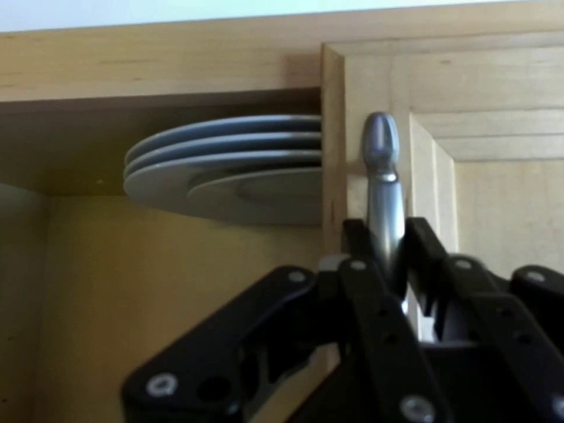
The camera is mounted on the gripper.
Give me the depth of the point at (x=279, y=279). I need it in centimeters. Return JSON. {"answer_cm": 11.8}
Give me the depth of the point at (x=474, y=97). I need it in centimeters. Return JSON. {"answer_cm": 18.3}
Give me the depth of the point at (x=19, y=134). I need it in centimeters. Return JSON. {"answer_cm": 31.1}
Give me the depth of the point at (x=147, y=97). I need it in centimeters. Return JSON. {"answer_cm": 23.8}
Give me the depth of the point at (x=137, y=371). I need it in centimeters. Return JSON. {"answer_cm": 8.7}
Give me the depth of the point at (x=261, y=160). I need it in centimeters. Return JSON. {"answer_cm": 22.8}
